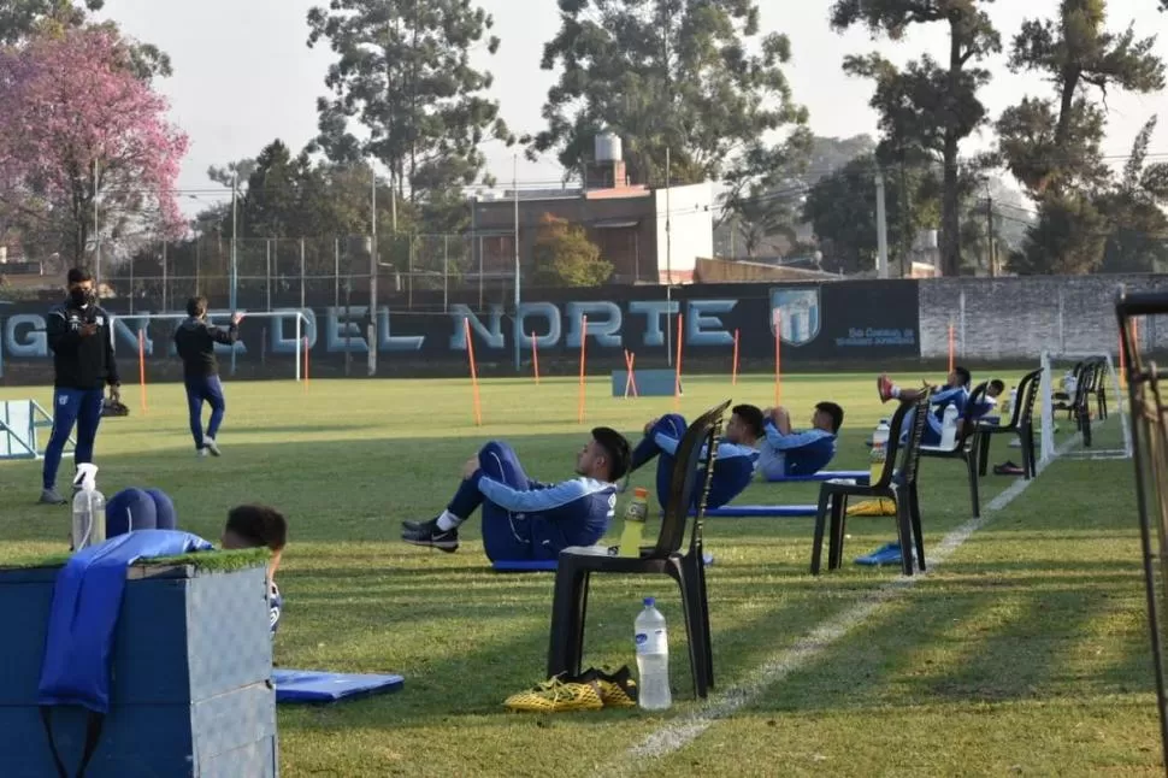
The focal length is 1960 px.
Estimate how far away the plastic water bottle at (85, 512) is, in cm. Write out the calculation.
Edge pixels: (87, 463), (87, 547)
Physical size ≈ 29.8 cm
Size in pixels = 547 - 463 = 84 px
Depth = focal length · physical size / size in pixels = 1960 · 29.8 / 84 = 695.3 cm
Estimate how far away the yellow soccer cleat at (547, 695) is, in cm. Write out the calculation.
Edge pixels: (503, 703), (600, 695)
Physical size ≈ 35.0 cm
Size in pixels = √((600 - 503)² + (703 - 695)²) = 97 px
Depth = focal length · physical size / size in pixels = 1960 · 35.0 / 97 = 707.2 cm
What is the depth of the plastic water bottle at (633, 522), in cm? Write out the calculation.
Edge pixels: (641, 486), (628, 557)
Physical size ≈ 27.6 cm
Size in pixels = √((641 - 628)² + (557 - 486)²) = 72 px
Depth = focal length · physical size / size in pixels = 1960 · 27.6 / 72 = 751.3 cm
